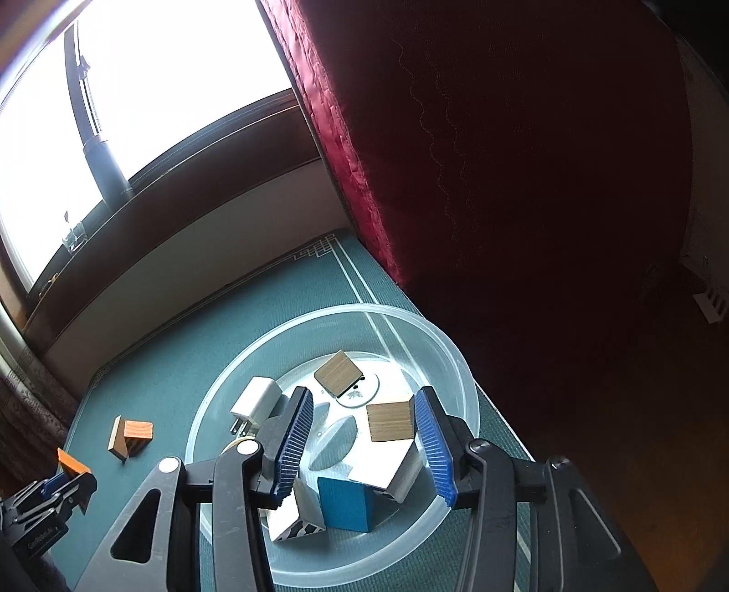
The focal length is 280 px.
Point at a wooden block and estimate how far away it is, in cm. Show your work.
Location: (337, 375)
Edges: (324, 387), (352, 362)
Apparent size = √((352 − 324)² + (387 − 362)²) = 38 px
Actual size ≈ 3.1 cm
Depth = focal length × actual size ÷ apparent size = 280 × 3.1 ÷ 38 = 22.8 cm
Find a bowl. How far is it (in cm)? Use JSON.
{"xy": [401, 352], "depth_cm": 23.7}
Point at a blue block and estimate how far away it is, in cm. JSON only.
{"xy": [347, 502], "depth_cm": 13.6}
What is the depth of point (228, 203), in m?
0.435
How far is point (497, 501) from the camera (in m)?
0.053
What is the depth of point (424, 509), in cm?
13.5
